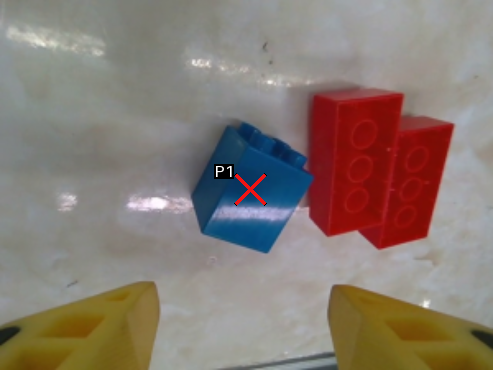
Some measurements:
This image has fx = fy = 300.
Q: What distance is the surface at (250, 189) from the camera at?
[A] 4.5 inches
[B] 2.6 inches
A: A
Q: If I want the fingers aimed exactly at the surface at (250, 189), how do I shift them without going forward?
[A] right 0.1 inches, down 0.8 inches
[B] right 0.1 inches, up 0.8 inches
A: B
